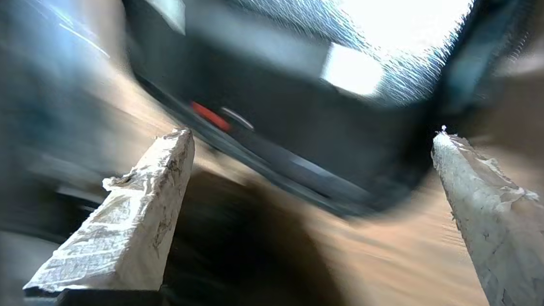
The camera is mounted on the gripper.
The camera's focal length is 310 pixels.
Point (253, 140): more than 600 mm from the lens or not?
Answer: nope
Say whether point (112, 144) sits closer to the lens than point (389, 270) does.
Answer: nope
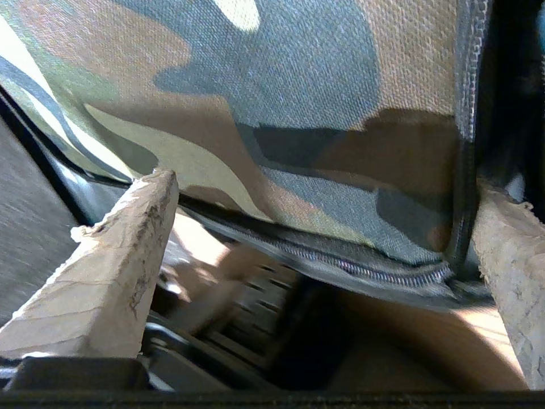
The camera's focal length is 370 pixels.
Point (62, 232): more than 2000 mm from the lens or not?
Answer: nope
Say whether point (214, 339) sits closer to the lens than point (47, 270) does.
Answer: yep
